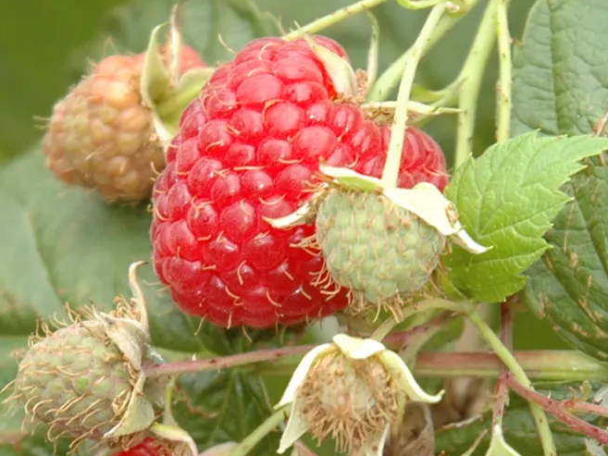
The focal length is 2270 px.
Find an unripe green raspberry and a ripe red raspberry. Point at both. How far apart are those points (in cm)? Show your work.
Unripe green raspberry: at (109, 130), depth: about 19.0 cm
Ripe red raspberry: at (264, 183), depth: about 17.2 cm
Gap in the image plane: about 1.5 cm
Depth gap = 19.0 - 17.2 = 1.8 cm
Straight-line distance = sqrt(gap in the image plane^2 + depth gap^2) = sqrt(1.5^2 + 1.8^2) = 2.3 cm
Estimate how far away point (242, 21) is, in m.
0.21
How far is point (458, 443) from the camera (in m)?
0.19
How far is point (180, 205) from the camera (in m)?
0.17
